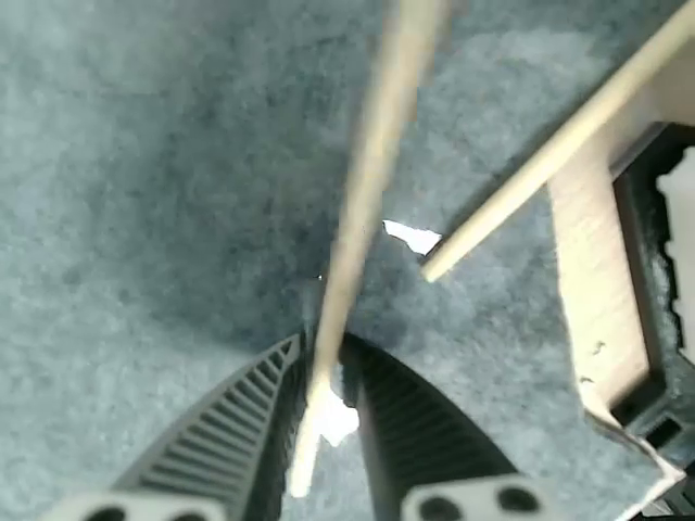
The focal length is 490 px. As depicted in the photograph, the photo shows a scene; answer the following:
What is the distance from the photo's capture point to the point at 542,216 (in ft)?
0.418

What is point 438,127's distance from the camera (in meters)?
0.119

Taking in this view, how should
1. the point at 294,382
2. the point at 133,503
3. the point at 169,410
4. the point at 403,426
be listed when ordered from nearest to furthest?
the point at 133,503, the point at 403,426, the point at 294,382, the point at 169,410

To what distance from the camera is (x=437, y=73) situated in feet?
0.374

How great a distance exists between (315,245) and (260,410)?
0.045 m

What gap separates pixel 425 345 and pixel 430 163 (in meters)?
0.052

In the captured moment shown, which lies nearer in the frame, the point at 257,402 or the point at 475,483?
the point at 475,483

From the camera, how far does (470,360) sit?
0.142m

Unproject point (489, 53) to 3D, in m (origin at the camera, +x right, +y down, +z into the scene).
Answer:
(0.033, -0.048, 0.113)

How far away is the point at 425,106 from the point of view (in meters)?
0.117

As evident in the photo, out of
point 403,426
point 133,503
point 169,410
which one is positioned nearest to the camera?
point 133,503

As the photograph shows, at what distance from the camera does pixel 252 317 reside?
13.3 cm

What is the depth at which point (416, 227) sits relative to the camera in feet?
0.418

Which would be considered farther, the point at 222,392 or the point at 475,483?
the point at 222,392

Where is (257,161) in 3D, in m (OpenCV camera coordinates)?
(-0.021, -0.024, 0.118)

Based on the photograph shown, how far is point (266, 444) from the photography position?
91 mm

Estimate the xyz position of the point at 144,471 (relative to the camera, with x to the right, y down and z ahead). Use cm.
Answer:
(-3.3, 3.5, 8.1)

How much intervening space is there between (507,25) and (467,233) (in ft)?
0.161

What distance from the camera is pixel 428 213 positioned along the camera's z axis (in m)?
0.126

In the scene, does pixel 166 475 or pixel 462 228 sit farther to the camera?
pixel 462 228

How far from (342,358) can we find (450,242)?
0.041 m
